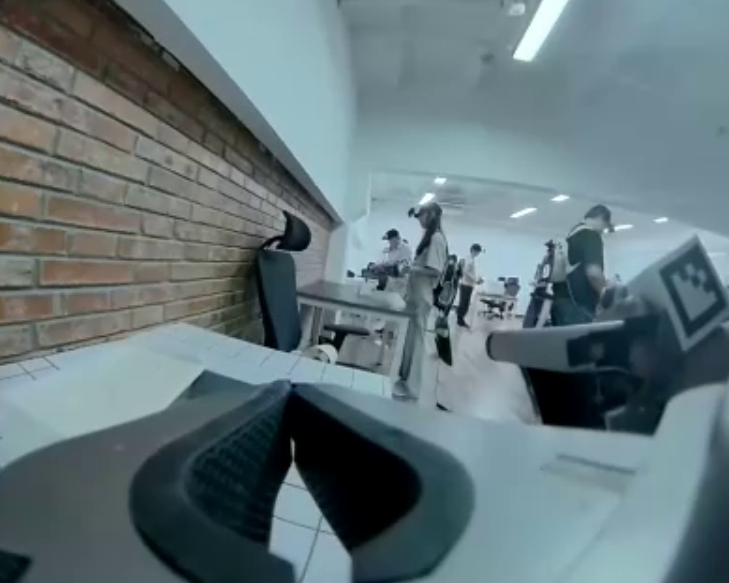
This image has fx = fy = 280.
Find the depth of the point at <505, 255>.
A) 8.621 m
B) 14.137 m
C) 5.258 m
C) 5.258 m
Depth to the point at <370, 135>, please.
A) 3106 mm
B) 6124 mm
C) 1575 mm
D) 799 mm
A) 3106 mm
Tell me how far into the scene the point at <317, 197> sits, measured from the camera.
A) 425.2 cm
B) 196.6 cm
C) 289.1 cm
B) 196.6 cm
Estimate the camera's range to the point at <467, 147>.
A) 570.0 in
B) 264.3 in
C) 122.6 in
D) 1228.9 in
C) 122.6 in
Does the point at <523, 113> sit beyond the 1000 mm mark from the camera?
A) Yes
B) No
A) Yes
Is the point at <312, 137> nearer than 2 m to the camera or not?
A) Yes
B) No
A) Yes
